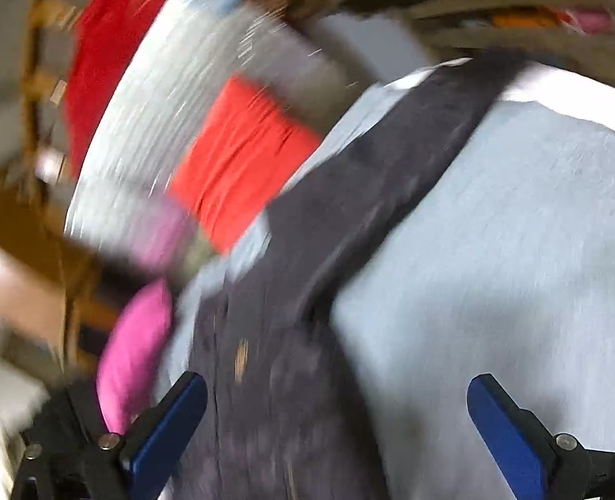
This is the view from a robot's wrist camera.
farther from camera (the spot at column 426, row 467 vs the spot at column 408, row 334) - the spot at column 408, row 334
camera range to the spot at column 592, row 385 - 9.8 cm
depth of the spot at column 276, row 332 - 33.4 cm
